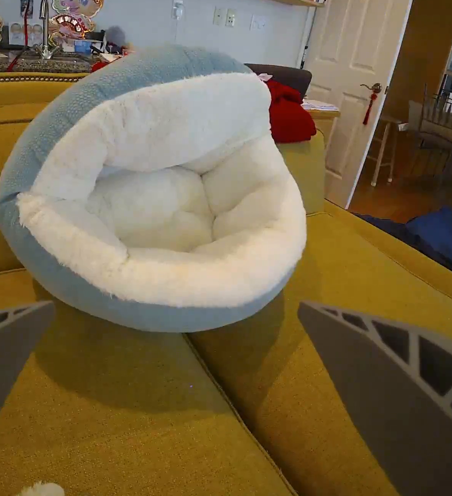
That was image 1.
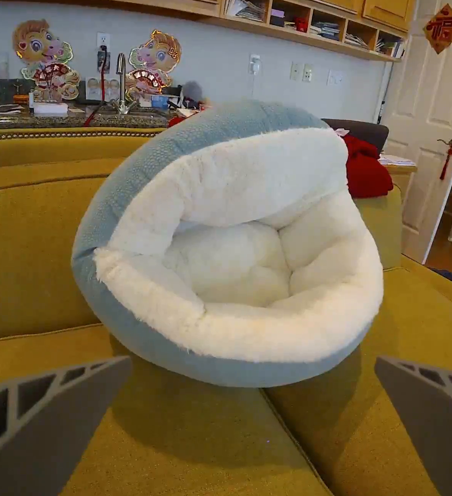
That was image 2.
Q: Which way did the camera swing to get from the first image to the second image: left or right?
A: left
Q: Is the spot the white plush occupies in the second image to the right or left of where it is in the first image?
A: right
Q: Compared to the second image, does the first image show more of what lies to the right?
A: yes
